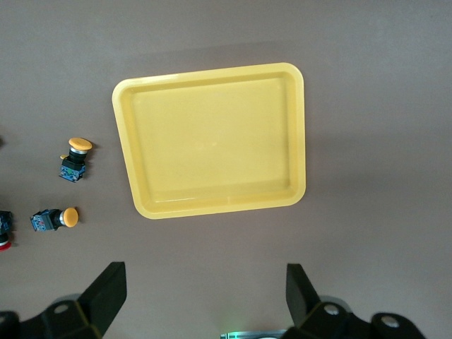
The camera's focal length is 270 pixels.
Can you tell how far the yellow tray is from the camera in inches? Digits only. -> 20.6
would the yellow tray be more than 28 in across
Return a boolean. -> False
